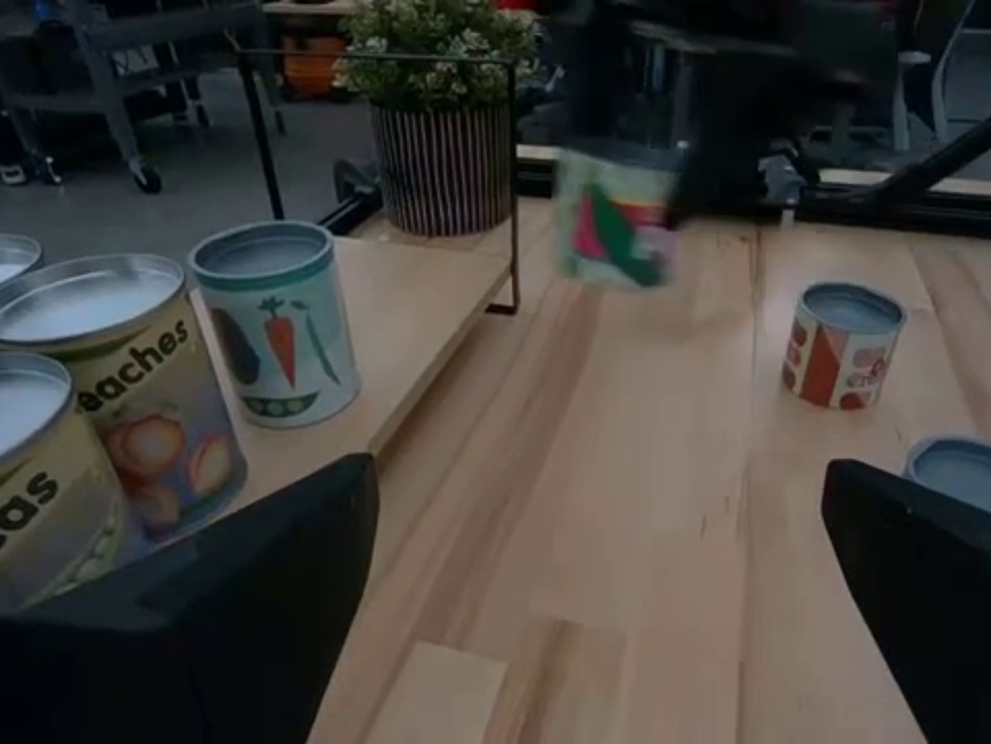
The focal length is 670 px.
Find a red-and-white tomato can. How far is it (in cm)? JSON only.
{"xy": [847, 317], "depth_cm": 41.4}
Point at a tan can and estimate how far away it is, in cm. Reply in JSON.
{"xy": [7, 499], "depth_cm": 17.4}
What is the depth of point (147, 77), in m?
3.298
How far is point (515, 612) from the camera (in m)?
0.300
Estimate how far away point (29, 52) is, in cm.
310.6
